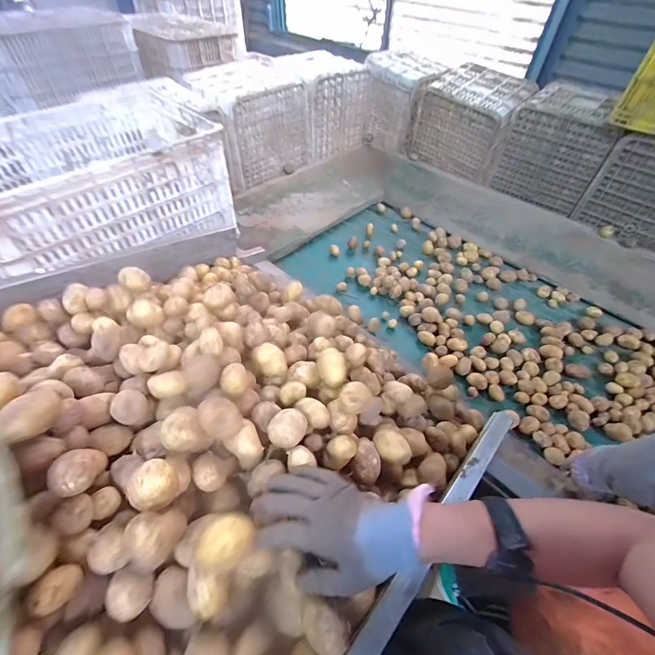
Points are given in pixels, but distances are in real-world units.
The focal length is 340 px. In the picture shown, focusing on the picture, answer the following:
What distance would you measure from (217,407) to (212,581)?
167 millimetres

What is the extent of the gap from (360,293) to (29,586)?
99.7 centimetres

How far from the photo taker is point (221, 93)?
3.602 feet

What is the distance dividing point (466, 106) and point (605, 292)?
80.2cm

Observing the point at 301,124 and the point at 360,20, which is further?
the point at 360,20

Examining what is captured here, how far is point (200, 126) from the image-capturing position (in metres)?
0.799

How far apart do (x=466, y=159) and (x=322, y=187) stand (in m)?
0.577

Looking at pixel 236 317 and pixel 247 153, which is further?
pixel 247 153

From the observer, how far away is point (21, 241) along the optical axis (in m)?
0.595

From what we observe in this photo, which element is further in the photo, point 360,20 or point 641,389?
point 360,20

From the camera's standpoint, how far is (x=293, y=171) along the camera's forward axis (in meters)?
1.315

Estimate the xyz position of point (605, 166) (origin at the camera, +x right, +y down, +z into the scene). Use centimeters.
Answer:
(88.1, -50.9, 106.5)

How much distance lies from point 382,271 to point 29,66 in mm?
1359

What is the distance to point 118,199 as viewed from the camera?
680mm

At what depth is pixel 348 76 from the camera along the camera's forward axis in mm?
1313

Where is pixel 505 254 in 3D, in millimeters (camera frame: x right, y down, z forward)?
(725, -298, 1368)

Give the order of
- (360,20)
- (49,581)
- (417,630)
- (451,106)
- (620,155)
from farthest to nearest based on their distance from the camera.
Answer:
(360,20) → (451,106) → (620,155) → (417,630) → (49,581)

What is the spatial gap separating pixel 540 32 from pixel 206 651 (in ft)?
7.327

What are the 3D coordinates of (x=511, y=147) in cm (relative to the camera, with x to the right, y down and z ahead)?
(65.9, -64.6, 120.4)

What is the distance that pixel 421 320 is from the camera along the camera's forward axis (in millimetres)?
1030

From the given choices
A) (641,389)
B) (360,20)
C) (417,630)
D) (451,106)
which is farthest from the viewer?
(360,20)

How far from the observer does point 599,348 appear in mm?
1034

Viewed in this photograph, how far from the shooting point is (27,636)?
0.279 meters
